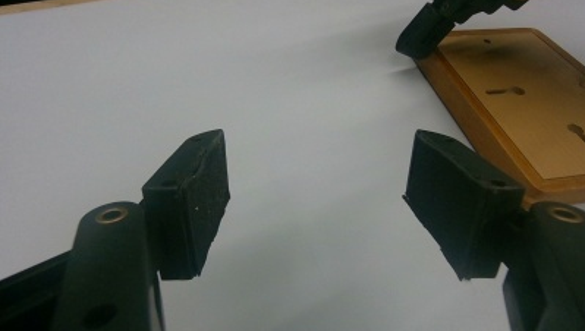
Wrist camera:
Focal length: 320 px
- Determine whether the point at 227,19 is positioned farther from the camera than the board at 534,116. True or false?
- True
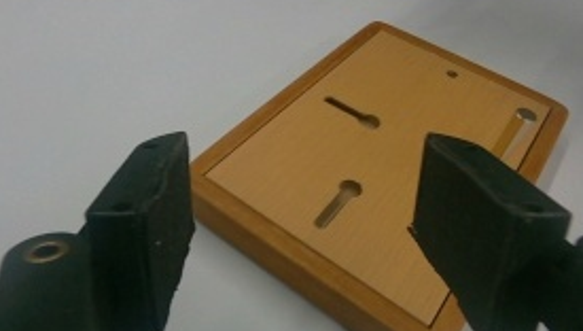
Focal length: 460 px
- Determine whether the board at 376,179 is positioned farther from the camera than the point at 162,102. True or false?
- False
